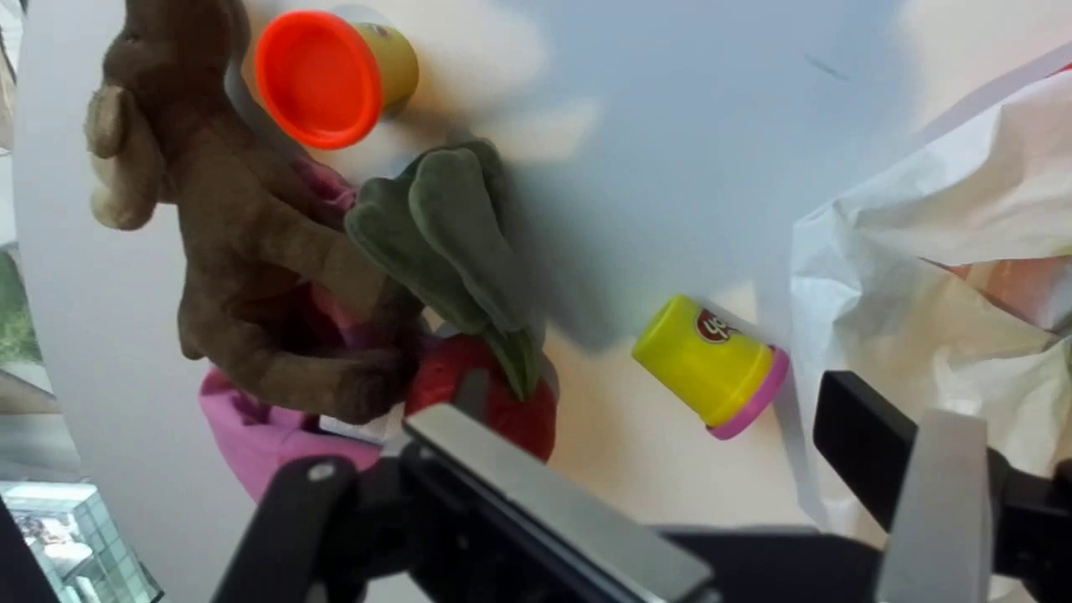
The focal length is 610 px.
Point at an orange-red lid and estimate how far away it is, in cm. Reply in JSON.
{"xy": [319, 79], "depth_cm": 24.3}
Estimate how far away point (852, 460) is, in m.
0.144
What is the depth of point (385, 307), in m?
0.277
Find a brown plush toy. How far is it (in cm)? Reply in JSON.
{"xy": [244, 208], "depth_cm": 26.6}
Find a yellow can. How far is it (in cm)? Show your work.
Location: (698, 364)
Edges: (659, 308), (764, 409)
Size in the image = sqrt((764 - 659)^2 + (409 - 308)^2) = 146 px
Actual size: about 6.1 cm
Distance = focal length * actual size / size in the image = 610 * 6.1 / 146 = 25.5 cm
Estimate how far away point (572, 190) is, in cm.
28.9
